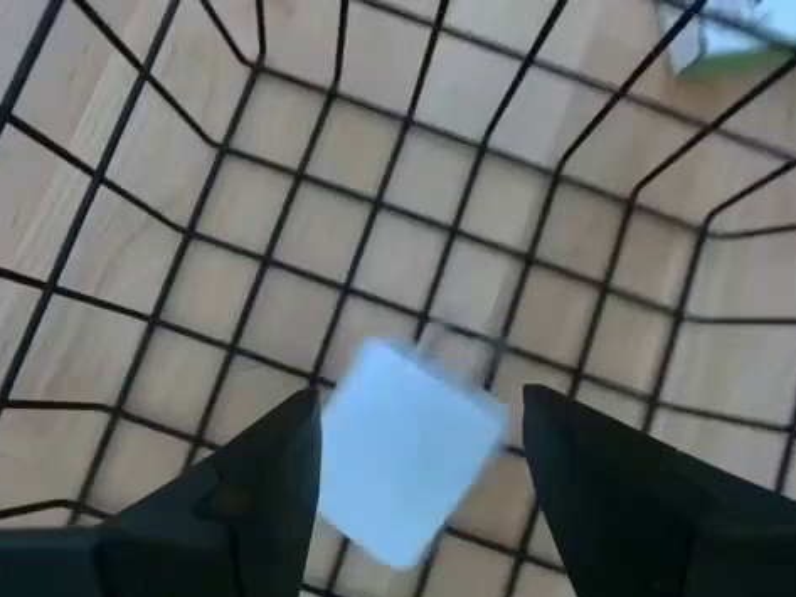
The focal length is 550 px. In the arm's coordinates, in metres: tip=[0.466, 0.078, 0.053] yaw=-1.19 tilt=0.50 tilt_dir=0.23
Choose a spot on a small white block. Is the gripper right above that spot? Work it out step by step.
Small white block: pixel (404, 453)
Going straight down, the gripper lands at: (401, 399)
Error right in the image ≈ 0.001 m
Error up in the image ≈ -0.013 m
Image right, in the arm's axes = (cos(yaw), sin(yaw)) = (cos(-1.19), sin(-1.19)) = (0.372, -0.928)
Image up, in the arm's axes = (-sin(yaw), cos(yaw)) = (0.928, 0.372)
Move = error right × image right + error up × image up = 0.001 × (0.372, -0.928) + (-0.013) × (0.928, 0.372) = (-0.012, -0.006) m
New position = tip + move = (0.466, 0.078) + (-0.012, -0.006) = (0.454, 0.072) m
Distance to move = √((-0.012)² + (-0.006)²) = 0.013 m
Lined up (within 0.02 m)? 0.013 < 0.02, so yes
